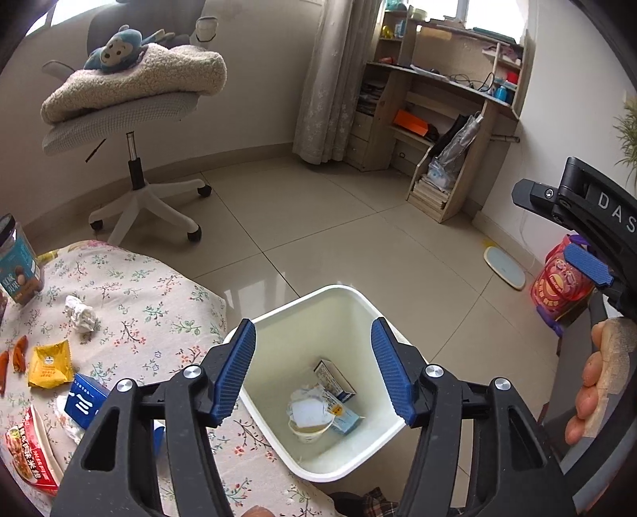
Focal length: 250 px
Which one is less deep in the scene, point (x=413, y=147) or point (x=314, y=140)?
point (x=314, y=140)
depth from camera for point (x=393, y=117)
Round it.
1.3 m
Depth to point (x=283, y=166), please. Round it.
1.3 m
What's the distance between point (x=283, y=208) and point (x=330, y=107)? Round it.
0.6 m
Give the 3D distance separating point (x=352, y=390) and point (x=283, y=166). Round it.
1.2 m
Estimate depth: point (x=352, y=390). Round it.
0.5 m
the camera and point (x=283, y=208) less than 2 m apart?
yes
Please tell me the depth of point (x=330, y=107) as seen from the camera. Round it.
1.1 m
